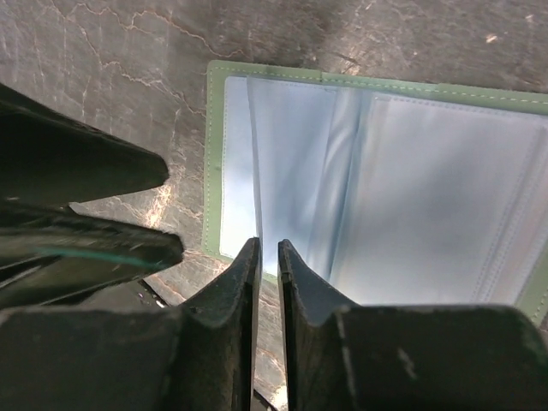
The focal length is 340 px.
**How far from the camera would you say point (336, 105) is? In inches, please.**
5.5 inches.

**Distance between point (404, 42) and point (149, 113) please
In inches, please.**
5.4 inches.

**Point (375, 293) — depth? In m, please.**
0.150 meters.

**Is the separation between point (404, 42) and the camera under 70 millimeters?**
No.

